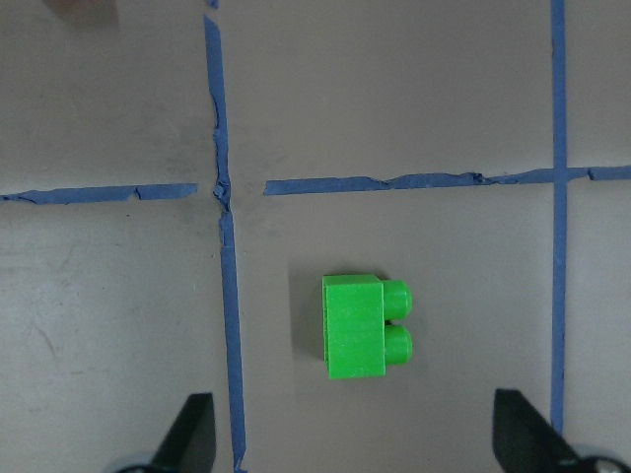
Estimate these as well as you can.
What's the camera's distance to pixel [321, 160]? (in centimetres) About 31.4 cm
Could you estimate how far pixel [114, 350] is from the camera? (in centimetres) About 32.1 cm
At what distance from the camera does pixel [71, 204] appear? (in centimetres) About 30.8 cm
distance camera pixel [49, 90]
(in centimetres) About 30.0 cm
